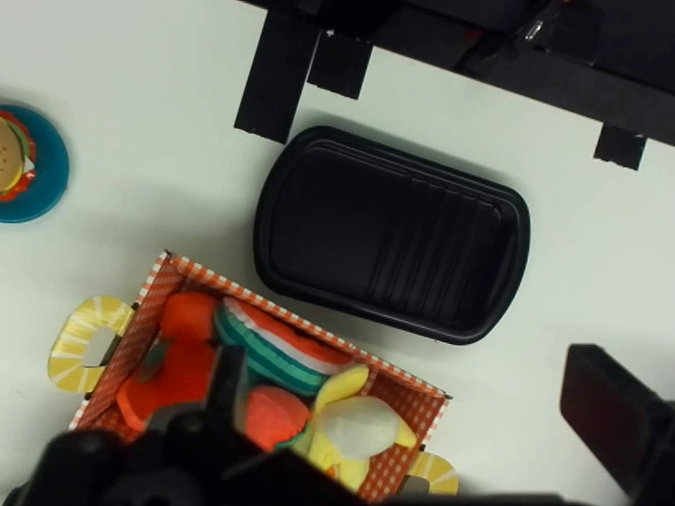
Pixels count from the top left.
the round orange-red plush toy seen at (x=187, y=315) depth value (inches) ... 19
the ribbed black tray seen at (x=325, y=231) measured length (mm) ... 258
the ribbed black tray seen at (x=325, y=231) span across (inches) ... 6
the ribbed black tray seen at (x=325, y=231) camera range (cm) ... 55
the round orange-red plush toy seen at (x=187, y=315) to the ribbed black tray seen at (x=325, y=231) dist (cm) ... 15
